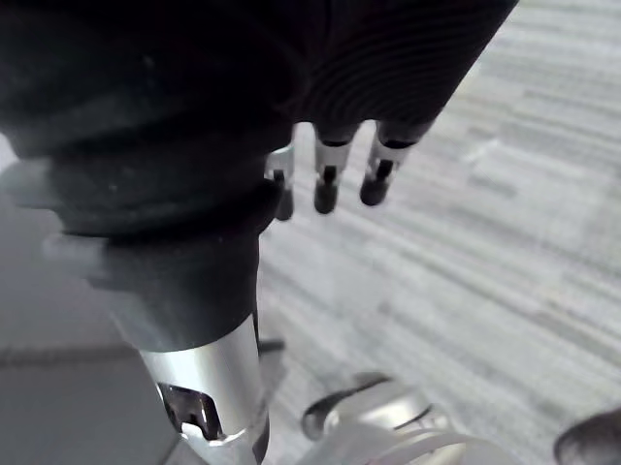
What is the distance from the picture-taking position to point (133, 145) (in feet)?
0.152

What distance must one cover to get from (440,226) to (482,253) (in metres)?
0.092

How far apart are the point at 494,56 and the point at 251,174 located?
2.645 feet

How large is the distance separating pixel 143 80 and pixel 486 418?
0.642 meters

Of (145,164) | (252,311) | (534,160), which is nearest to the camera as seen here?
(145,164)

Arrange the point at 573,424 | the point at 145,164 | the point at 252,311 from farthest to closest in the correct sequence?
the point at 573,424 > the point at 252,311 > the point at 145,164

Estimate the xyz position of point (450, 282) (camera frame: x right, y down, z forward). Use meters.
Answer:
(0.284, 0.074, 0.565)

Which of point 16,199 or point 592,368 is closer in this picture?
point 16,199

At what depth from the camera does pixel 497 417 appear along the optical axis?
0.486 metres

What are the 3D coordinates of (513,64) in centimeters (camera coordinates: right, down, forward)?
(43.9, -37.4, 60.7)

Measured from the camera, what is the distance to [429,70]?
0.071 metres

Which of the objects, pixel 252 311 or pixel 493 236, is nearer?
pixel 252 311

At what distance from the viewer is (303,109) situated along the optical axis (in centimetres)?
8.3

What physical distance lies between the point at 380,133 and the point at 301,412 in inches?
25.69

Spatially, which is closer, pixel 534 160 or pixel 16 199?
pixel 16 199

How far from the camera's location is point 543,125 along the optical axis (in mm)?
558

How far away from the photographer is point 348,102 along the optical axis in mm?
80

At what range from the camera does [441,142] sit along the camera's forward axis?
636 millimetres

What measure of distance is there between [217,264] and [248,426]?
0.196 ft

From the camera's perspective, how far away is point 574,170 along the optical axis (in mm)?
522

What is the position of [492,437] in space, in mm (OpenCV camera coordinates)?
(312, 320, 481)

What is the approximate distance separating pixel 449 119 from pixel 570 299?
414 millimetres

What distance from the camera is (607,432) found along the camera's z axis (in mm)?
422
